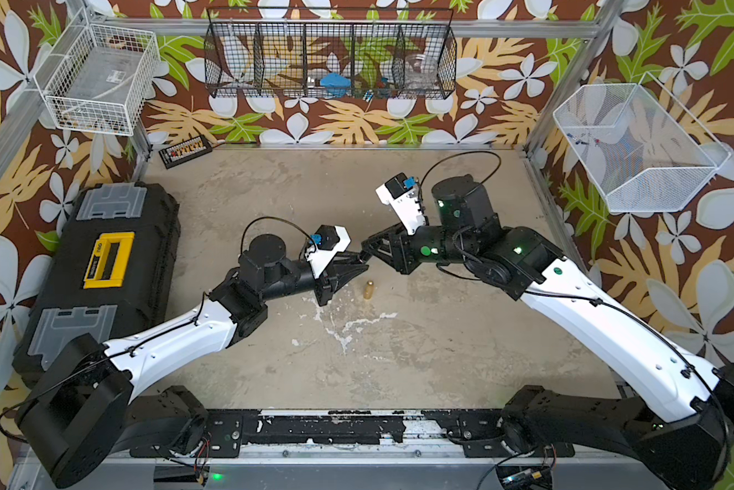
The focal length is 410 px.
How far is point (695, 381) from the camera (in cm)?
40.3
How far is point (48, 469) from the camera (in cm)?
41.3
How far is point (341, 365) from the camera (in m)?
0.839
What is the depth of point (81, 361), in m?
0.436
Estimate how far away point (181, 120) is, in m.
1.194
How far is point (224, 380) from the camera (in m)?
0.823
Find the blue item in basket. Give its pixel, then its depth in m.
(337, 84), 0.956 m
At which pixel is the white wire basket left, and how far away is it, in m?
(99, 82), 0.869 m
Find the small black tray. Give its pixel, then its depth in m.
(181, 151), 1.192 m
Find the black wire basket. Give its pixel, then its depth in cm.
(277, 53), 102.7 cm
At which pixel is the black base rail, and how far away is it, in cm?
(473, 433), 75.7 cm
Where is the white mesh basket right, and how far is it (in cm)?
(646, 153), 82.5 cm
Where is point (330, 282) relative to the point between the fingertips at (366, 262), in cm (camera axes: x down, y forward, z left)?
2.0, -6.6, 6.7
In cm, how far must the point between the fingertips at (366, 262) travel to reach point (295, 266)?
13.6
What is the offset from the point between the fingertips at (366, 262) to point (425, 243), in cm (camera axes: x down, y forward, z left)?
-5.0, -12.2, -7.4
